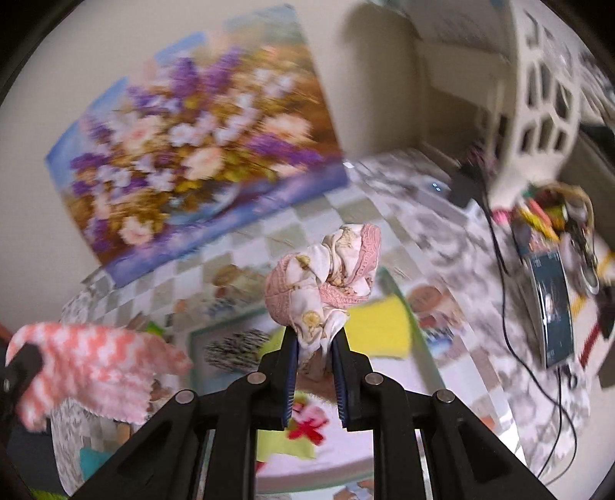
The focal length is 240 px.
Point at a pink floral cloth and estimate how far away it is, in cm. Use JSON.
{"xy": [312, 287], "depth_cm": 11.1}
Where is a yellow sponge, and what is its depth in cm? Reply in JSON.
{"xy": [379, 329], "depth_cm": 25.0}
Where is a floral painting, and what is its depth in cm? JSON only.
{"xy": [221, 134], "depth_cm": 33.3}
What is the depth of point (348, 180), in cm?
43.5
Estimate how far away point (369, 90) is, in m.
0.386
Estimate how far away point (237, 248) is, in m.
0.413
